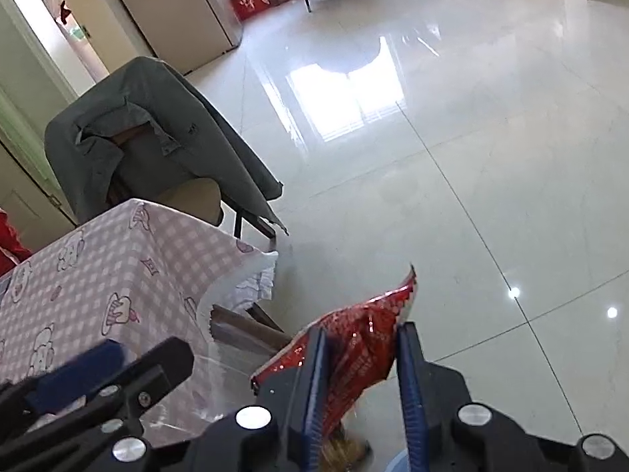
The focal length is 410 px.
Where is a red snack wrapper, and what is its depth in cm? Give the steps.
Location: (363, 329)
Edges: (322, 317), (384, 379)
Apparent span = sqrt((384 - 322)^2 + (379 - 317)^2) = 88 px
Actual span ≈ 2.7 cm
Depth = focal length * actual span / apparent span = 410 * 2.7 / 88 = 12.6 cm
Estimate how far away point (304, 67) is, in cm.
241.1
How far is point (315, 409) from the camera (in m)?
0.083
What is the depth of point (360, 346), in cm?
11.4
